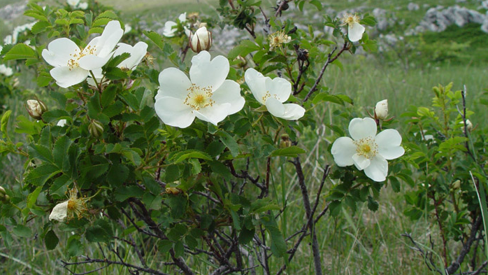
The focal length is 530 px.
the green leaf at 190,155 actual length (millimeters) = 23
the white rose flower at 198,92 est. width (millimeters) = 53
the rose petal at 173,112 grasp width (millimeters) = 26
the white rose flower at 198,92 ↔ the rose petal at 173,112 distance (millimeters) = 22
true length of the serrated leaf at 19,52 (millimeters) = 21
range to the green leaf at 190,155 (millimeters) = 307
